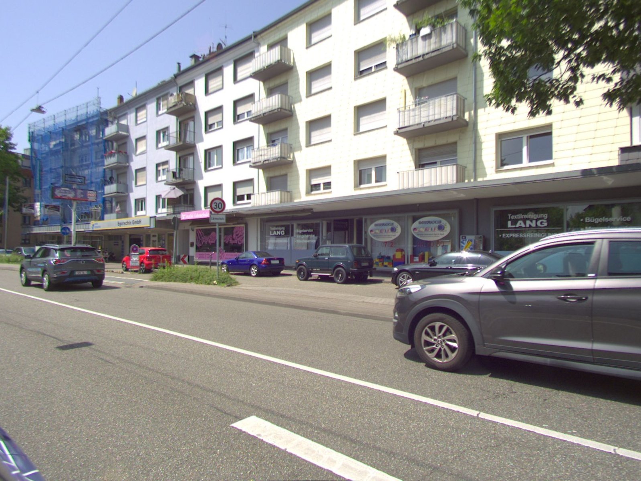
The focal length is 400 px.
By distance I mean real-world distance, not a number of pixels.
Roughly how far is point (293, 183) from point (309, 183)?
1.15 metres

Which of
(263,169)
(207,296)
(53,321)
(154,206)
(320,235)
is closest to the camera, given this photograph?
(53,321)

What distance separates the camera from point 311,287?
51.9 feet

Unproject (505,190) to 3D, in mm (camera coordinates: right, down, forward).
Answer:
(6767, -1770, 14716)

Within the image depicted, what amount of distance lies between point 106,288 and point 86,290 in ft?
2.39

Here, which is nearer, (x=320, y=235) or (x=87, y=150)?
(x=320, y=235)

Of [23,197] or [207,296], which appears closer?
[207,296]

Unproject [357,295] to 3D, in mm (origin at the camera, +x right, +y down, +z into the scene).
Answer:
(1185, 1732, 13008)

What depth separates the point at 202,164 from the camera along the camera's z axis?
3080cm

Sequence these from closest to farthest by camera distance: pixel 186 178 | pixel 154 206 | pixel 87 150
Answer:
pixel 186 178 → pixel 154 206 → pixel 87 150

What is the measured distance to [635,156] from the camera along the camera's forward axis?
1205cm

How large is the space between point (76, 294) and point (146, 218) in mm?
24933

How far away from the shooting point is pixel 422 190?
632 inches

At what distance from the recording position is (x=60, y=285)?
43.2ft

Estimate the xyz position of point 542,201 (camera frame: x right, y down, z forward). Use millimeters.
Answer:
(8238, -1397, 14940)

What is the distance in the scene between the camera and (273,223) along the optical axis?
2522 centimetres

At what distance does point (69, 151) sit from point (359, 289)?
4308cm

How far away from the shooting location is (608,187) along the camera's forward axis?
13456 mm

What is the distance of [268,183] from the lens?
85.1ft

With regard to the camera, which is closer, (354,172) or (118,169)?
(354,172)

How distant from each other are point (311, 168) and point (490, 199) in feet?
34.1

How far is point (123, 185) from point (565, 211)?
3832 cm

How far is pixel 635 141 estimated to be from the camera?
1301 centimetres
